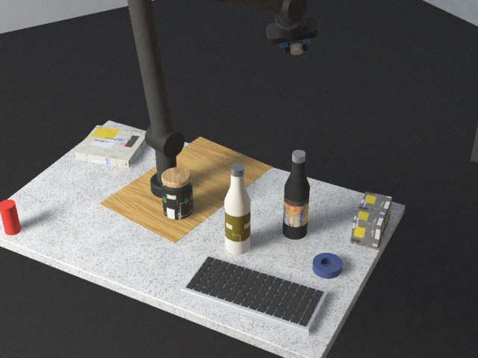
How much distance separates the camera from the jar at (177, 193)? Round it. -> Roughly 1.8 m.
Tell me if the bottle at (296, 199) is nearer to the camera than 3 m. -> Yes.
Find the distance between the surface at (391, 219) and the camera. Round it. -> Roughly 1.8 m.
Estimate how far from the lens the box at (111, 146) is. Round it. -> Roughly 2.1 m.
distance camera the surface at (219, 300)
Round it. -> Roughly 1.6 m.
